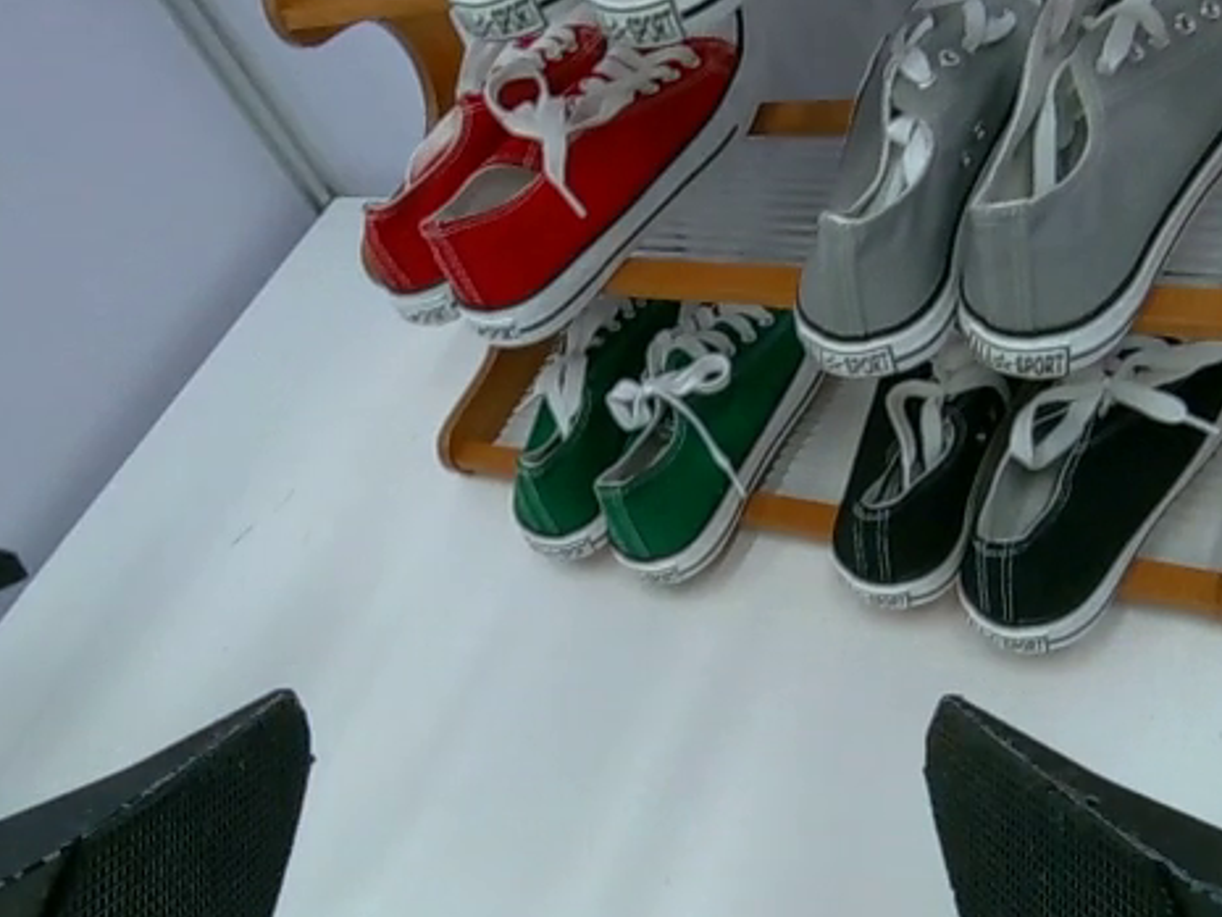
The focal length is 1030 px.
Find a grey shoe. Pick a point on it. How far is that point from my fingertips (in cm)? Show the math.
Where the fingertips would meet: at (612, 706), depth ≈ 14.9 cm
Grey shoe: at (1168, 56), depth ≈ 37.7 cm
Ahead = object depth − fingertip depth = 37.7 − 14.9 = 22.8 cm
Right of the fingertips ≈ 20.1 cm
Down from the fingertips ≈ -21.3 cm
Straight-line distance = √(ahead² + right² + down²) = √(22.8² + 20.1² + (-21.3)²) = 37.1 cm
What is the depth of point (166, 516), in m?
0.83
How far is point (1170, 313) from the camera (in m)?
0.39
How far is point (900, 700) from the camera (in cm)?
51.6
